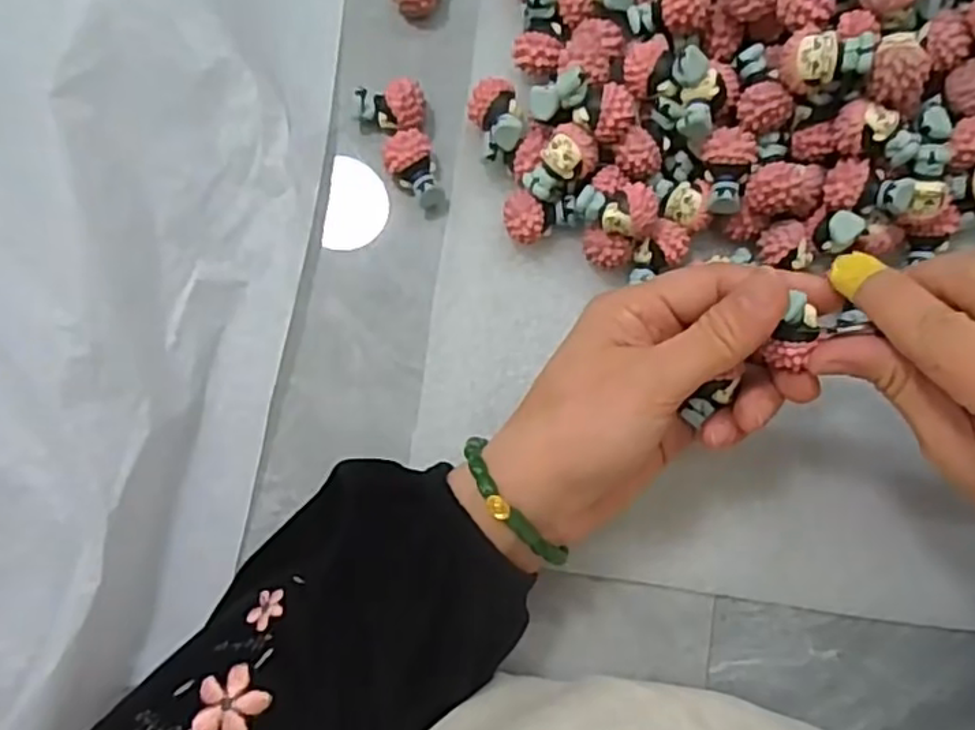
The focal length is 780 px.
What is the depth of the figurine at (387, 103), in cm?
31.4
